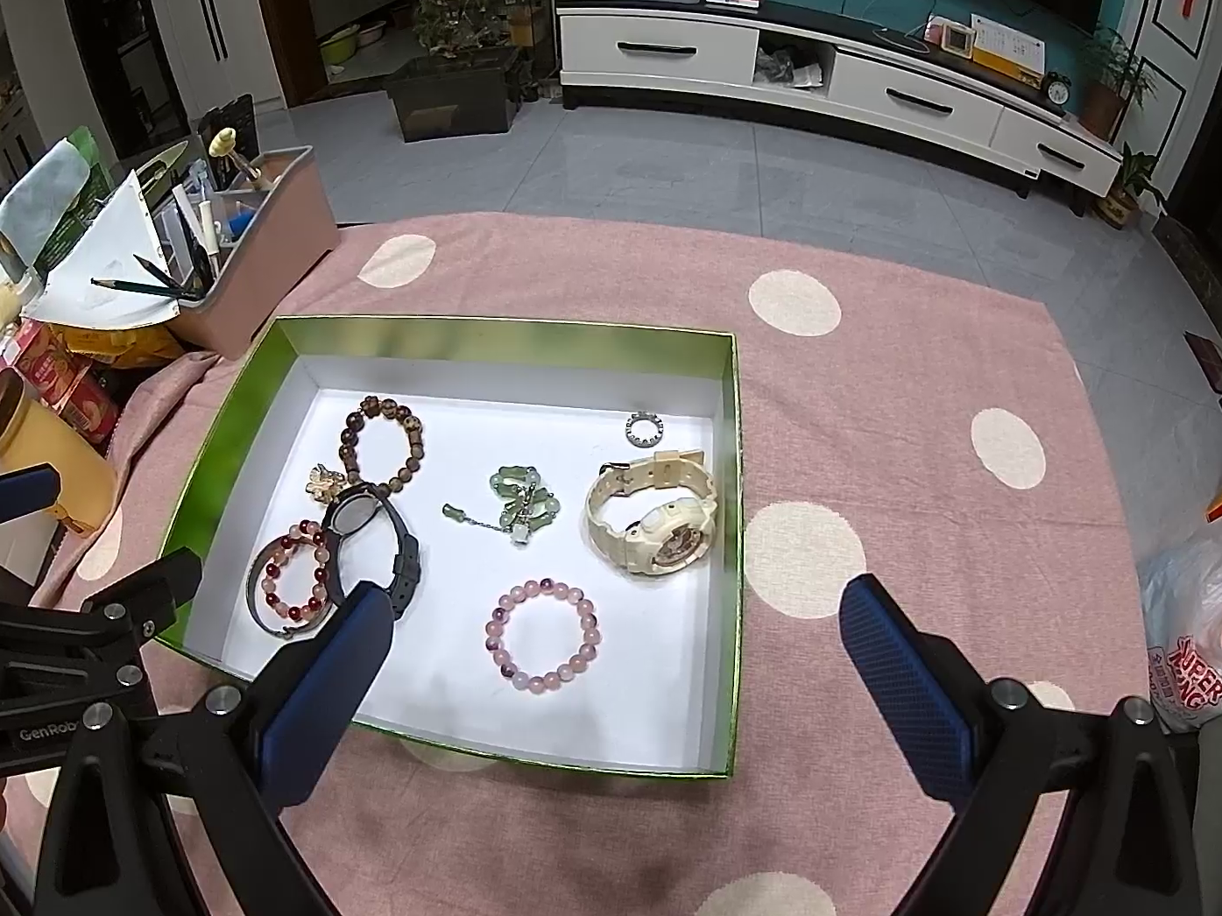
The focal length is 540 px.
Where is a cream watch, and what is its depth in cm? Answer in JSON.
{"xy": [673, 533], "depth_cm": 24.1}
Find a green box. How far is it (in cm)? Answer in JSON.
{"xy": [497, 391], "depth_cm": 31.9}
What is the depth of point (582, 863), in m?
0.187
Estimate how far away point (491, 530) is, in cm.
28.2
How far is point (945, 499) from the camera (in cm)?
29.1
